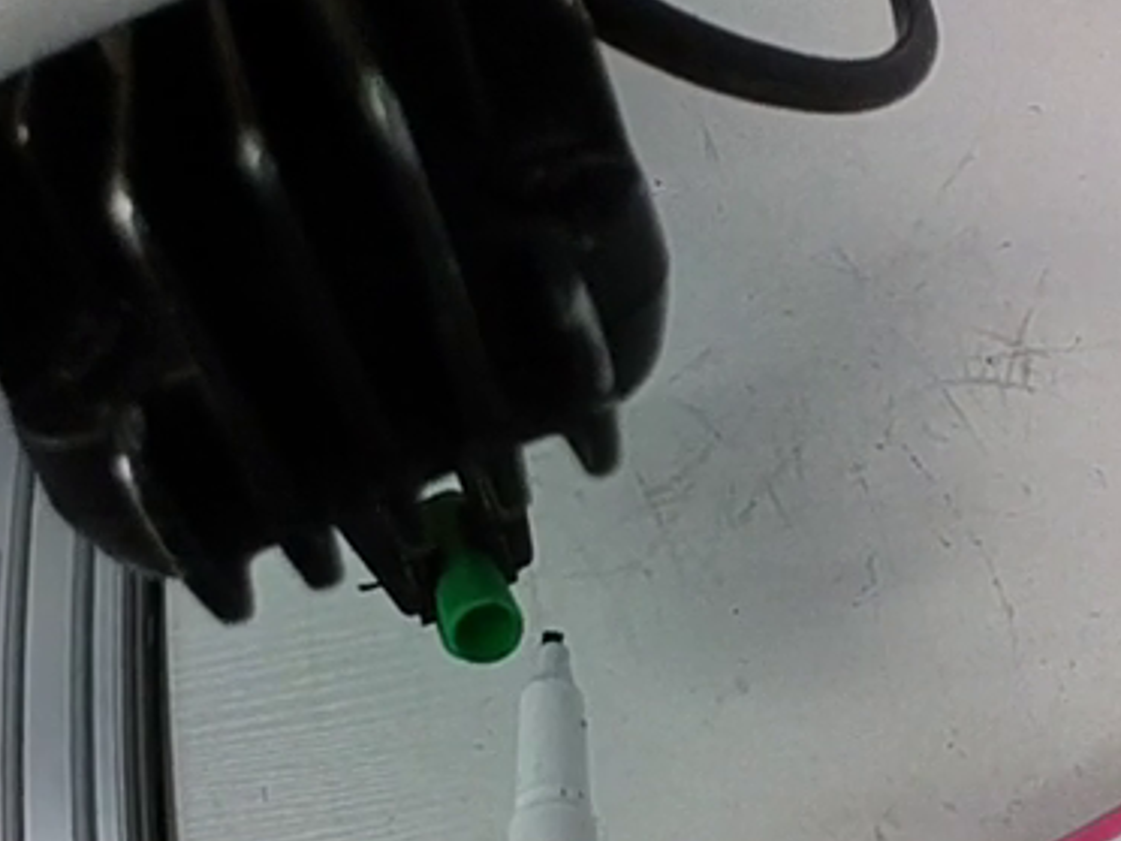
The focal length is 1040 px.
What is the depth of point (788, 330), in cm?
40.0
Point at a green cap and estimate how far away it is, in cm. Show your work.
Pixel: (480, 619)
Edge pixels: (449, 554), (497, 662)
Size in the image = sqrt((497 - 449)^2 + (662 - 554)^2) = 118 px
True size: about 1.7 cm
Depth = focal length * true size / size in the image = 1040 * 1.7 / 118 = 15.0 cm
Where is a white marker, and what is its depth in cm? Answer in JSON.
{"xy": [552, 830], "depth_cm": 10.5}
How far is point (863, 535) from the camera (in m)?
0.359
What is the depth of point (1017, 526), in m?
0.356
